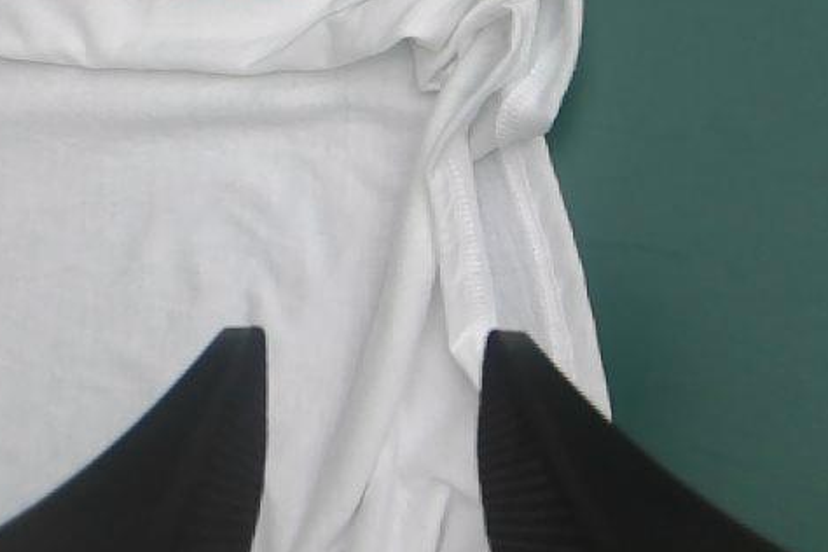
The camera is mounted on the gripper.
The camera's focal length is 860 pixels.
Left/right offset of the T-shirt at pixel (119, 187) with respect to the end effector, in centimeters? 11 left
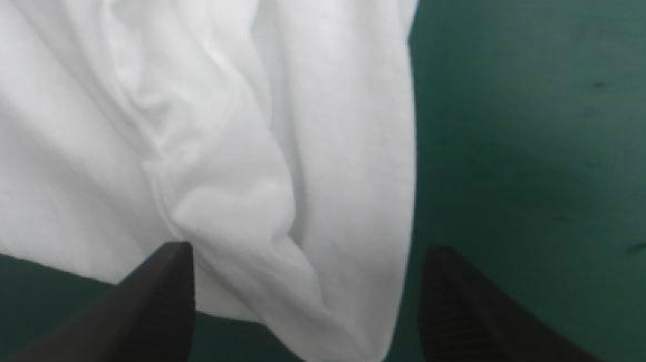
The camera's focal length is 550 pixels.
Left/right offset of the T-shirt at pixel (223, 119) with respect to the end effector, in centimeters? 2 left
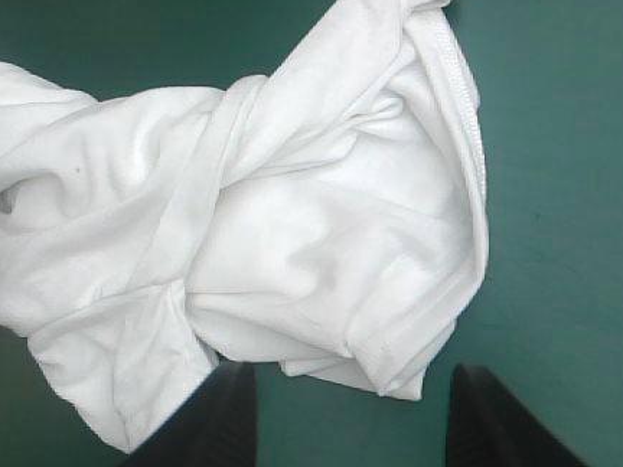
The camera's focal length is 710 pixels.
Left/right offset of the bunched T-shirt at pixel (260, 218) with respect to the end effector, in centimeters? 4 left
